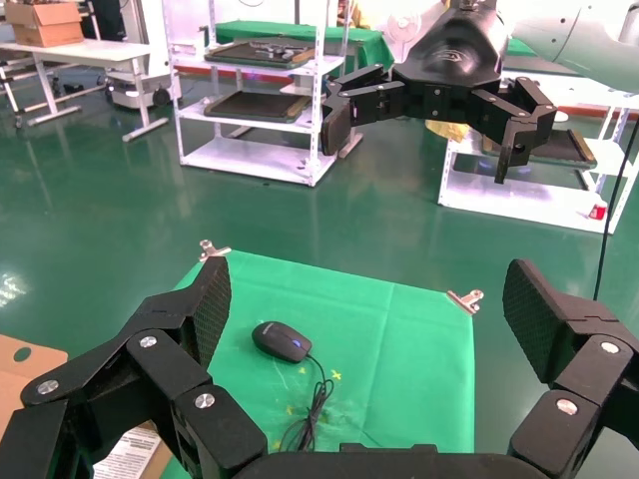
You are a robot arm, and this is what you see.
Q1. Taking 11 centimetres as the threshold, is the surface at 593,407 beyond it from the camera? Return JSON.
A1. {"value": false}

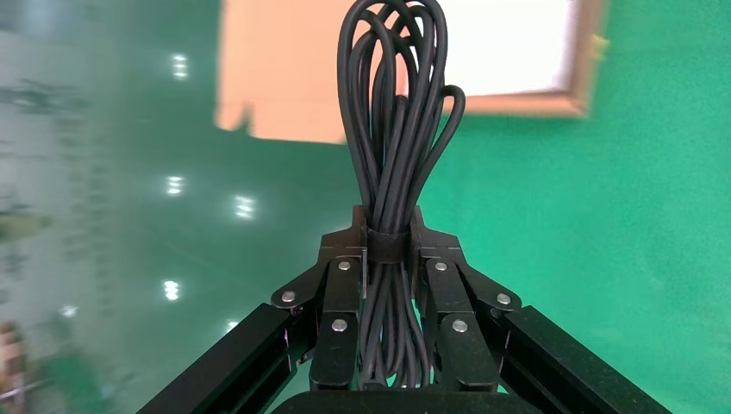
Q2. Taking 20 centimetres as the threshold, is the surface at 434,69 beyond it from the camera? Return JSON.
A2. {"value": false}

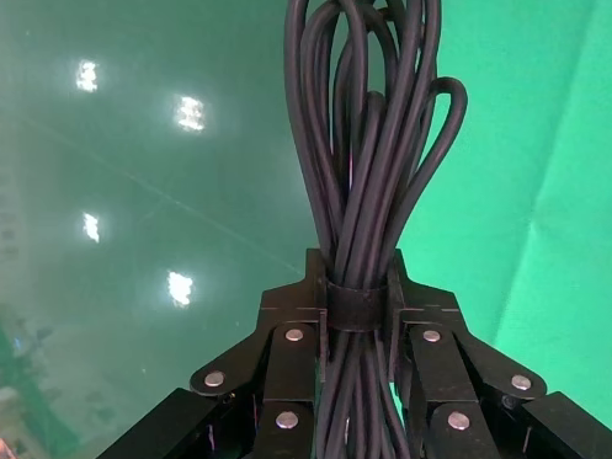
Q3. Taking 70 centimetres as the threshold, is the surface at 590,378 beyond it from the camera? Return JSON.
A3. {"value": false}

